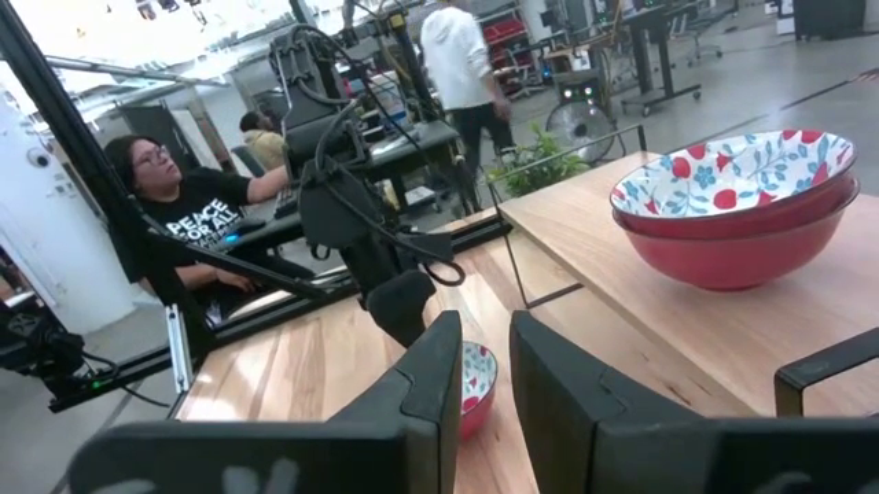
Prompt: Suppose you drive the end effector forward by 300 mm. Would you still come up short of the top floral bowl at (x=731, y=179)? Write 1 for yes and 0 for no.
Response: 0

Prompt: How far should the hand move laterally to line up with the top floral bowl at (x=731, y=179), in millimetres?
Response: 185 right

